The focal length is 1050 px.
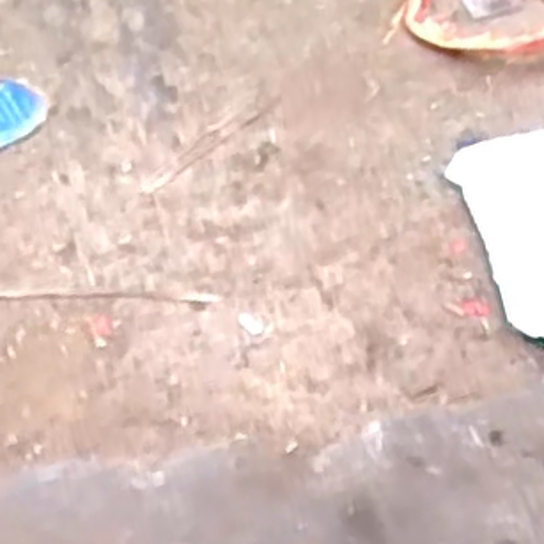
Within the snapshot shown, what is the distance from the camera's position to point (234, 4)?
3.348 feet

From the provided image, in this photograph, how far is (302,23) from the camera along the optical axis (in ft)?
3.289

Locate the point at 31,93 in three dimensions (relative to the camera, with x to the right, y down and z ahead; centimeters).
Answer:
(-21.8, -16.2, 96.7)

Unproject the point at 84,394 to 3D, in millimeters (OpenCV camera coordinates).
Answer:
(-142, 93, 795)

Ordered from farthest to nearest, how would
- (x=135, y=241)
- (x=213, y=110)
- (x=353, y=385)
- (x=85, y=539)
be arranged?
(x=213, y=110), (x=135, y=241), (x=353, y=385), (x=85, y=539)

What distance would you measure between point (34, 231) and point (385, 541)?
43.9 cm

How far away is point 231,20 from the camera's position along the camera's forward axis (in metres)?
1.009

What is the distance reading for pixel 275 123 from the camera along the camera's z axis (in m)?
0.938

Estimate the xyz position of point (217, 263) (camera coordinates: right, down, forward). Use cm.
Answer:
(-4.4, -0.7, 85.0)

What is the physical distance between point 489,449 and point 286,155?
0.383 meters

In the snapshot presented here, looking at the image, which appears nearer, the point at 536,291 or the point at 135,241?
the point at 536,291

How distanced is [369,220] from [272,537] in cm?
33.0

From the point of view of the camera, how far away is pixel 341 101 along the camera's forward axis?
0.942 metres

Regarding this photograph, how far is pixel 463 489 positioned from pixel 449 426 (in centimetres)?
4.0

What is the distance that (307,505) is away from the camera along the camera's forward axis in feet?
1.994

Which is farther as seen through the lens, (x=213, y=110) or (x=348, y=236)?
(x=213, y=110)

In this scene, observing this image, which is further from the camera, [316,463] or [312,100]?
[312,100]

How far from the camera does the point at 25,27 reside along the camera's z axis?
1.040 meters

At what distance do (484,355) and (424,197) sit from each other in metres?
0.153

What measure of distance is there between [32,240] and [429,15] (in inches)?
16.46

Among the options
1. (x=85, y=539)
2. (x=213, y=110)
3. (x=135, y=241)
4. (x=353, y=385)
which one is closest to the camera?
(x=85, y=539)

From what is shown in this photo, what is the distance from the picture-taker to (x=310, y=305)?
813 mm

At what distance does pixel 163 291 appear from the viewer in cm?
83.8
